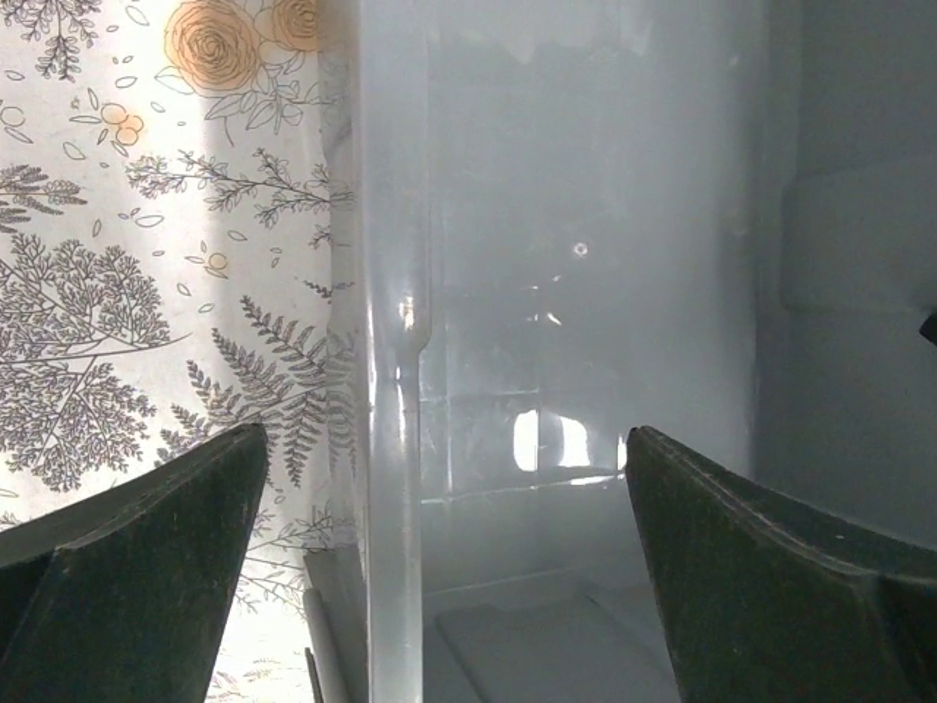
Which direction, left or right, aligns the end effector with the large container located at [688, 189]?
right
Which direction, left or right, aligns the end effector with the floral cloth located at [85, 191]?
left
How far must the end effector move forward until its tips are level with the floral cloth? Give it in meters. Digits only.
0.139
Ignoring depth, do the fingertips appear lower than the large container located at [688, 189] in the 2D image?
yes
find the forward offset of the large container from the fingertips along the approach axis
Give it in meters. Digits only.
0.220
